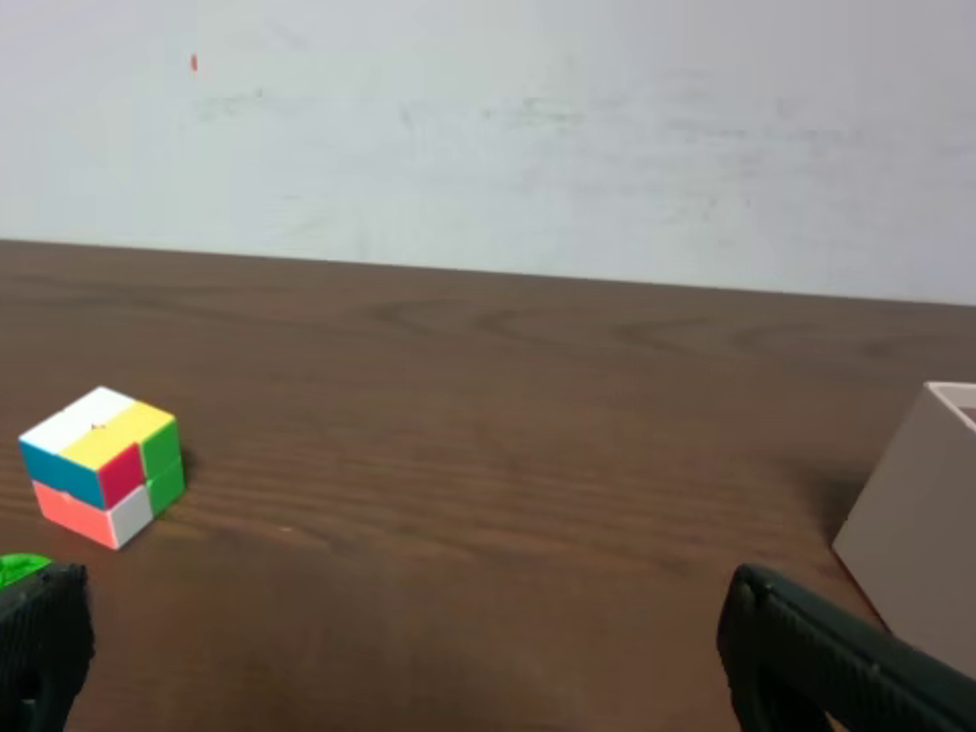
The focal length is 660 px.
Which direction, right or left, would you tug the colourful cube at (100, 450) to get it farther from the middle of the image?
left

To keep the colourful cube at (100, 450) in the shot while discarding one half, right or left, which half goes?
right

